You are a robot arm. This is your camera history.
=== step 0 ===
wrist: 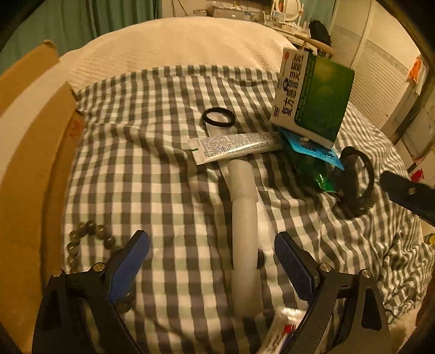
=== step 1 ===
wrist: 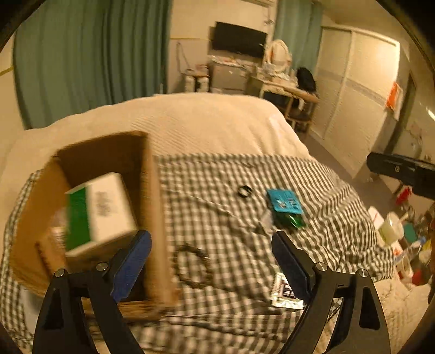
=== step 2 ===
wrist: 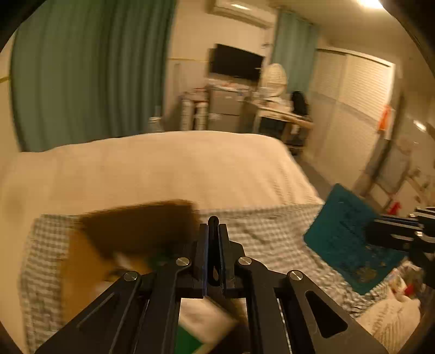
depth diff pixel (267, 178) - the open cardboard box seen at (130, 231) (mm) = 298
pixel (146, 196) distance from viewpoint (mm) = 424
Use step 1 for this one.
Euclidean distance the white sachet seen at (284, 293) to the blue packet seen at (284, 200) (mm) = 194
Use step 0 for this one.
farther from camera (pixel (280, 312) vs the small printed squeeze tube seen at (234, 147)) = small printed squeeze tube seen at (234, 147)
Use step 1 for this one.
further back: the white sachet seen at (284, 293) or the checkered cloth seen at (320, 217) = checkered cloth
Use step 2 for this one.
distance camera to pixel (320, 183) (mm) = 1958
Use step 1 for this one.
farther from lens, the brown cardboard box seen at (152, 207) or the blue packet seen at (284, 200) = blue packet
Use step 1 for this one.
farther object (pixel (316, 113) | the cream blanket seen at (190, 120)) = pixel (316, 113)
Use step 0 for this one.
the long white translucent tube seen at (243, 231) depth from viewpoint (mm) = 113
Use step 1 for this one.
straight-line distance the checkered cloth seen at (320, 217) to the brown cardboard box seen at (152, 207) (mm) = 371
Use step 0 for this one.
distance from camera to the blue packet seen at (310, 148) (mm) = 132
